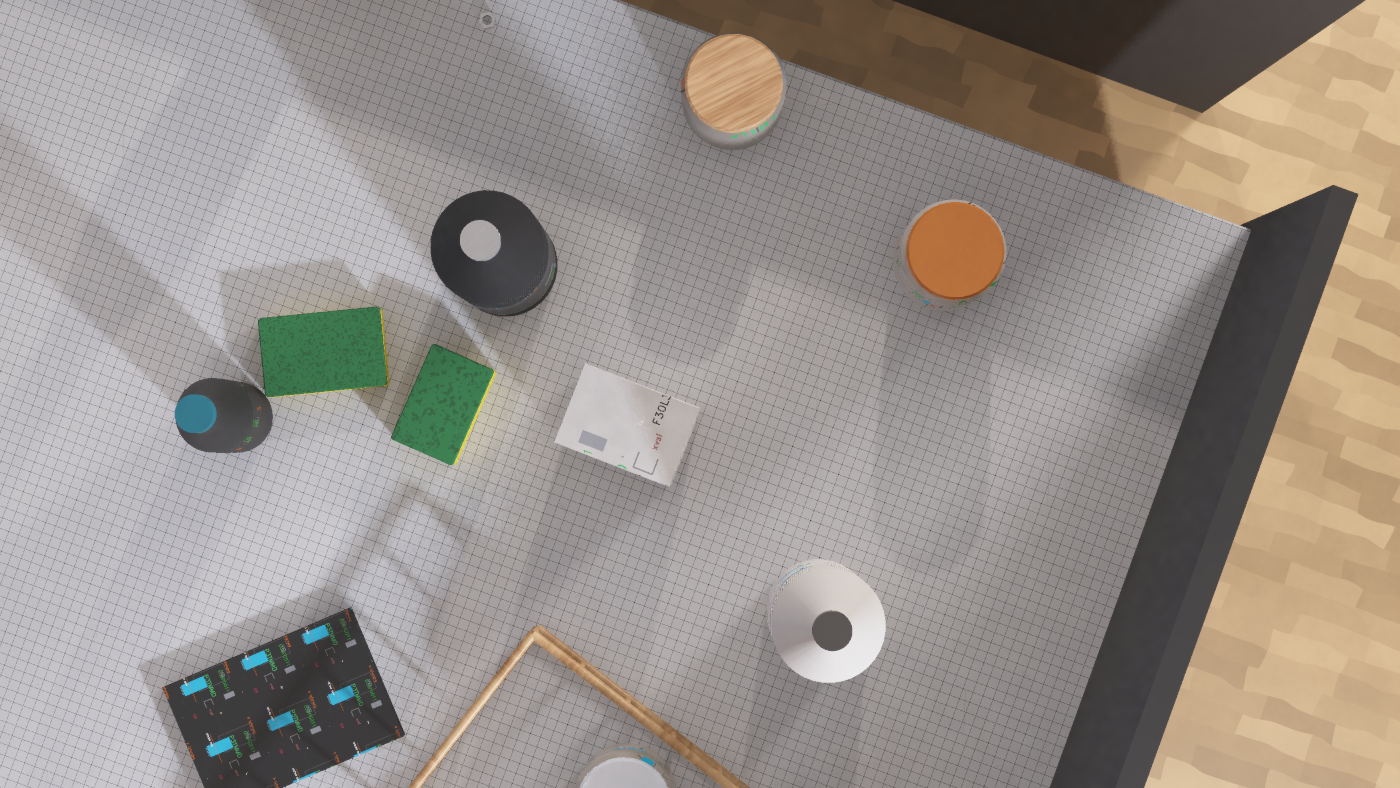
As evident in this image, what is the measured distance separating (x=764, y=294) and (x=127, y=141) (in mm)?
555

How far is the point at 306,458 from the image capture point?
2.711 m

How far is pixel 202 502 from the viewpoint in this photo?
8.892 feet

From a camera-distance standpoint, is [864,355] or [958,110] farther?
[958,110]

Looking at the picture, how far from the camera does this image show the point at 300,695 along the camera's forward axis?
2.692m

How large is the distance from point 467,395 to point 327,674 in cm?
26.3

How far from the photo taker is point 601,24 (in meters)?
2.717

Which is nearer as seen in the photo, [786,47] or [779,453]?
[779,453]

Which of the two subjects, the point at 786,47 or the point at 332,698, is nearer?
the point at 332,698

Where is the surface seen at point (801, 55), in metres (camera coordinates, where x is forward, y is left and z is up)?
(3.567, -0.113, 0.377)

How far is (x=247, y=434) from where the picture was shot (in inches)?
101.99

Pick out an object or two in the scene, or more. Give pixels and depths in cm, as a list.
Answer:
- jar [733, 91]: 258.7 cm
- sponge [443, 404]: 267.3 cm

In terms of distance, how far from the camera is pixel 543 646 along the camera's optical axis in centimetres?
262.0

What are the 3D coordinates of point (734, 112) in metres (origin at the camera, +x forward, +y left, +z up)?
(2.586, -0.028, 0.227)

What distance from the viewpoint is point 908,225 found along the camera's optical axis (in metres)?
2.596

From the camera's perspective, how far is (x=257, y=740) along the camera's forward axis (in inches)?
105.95

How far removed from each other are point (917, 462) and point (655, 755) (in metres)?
0.331

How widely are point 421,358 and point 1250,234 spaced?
708 mm
